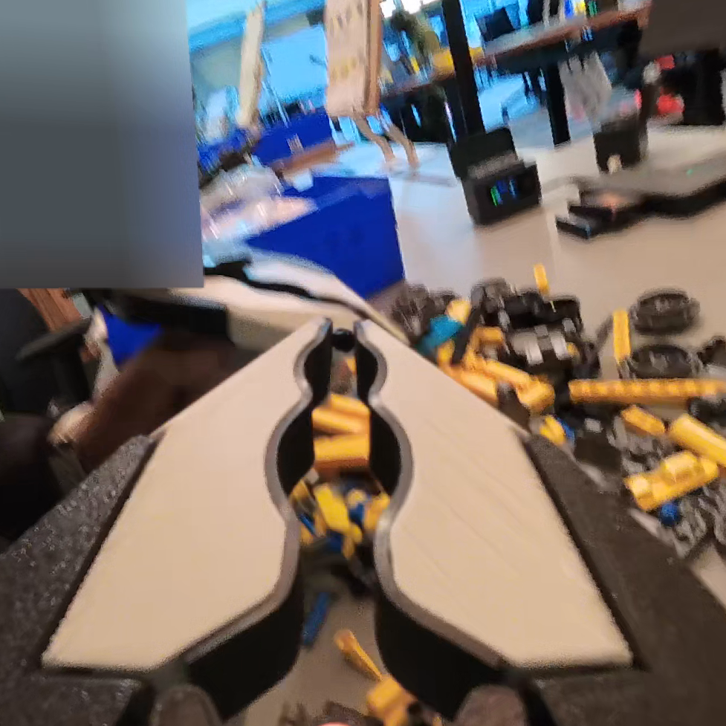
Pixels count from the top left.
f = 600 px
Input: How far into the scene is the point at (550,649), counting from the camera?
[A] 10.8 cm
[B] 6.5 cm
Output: [B]
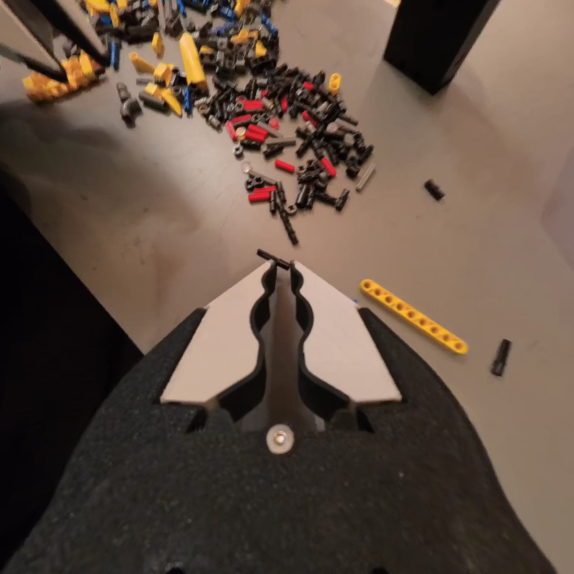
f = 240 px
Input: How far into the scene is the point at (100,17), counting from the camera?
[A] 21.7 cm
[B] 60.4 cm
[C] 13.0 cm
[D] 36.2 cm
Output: [A]
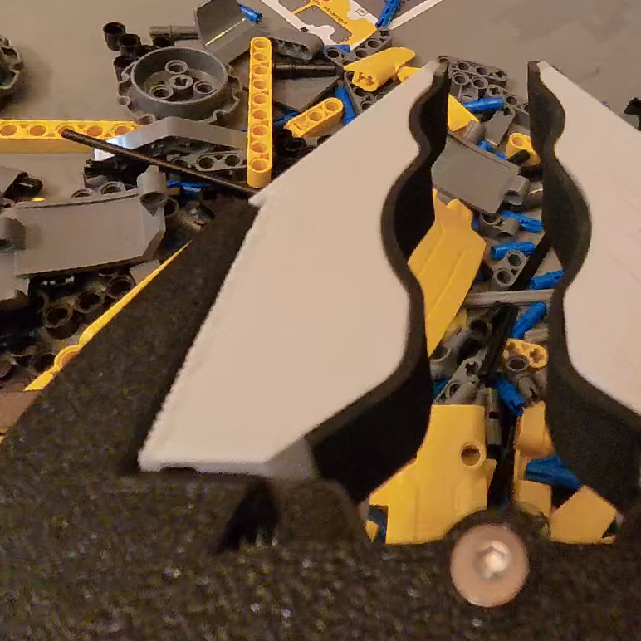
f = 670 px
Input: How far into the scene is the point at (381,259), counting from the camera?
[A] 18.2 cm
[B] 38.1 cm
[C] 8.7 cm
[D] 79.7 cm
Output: [C]
